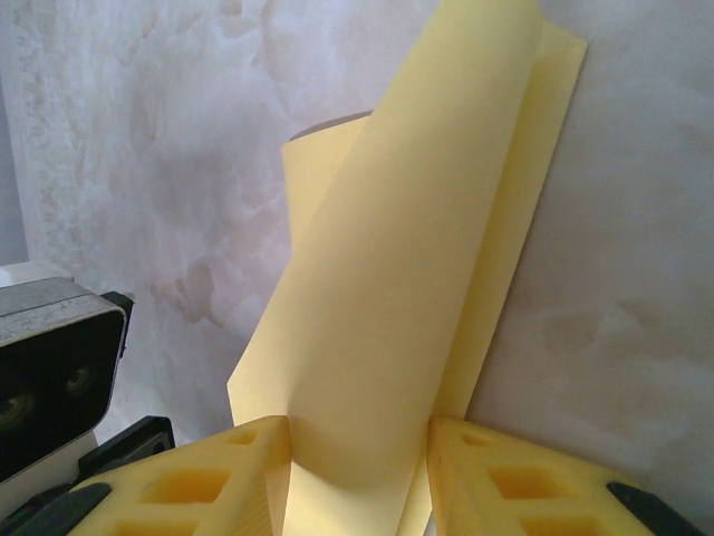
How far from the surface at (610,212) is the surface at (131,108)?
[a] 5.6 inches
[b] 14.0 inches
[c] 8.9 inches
c
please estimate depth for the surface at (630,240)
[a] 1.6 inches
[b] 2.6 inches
b
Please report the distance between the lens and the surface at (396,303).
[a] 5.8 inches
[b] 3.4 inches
b
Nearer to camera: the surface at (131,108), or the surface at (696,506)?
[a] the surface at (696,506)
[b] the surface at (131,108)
a
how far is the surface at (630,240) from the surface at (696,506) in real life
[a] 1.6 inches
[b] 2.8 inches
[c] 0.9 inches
a
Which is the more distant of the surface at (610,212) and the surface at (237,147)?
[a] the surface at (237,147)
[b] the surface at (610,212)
a
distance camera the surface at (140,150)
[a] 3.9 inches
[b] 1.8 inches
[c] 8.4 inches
c
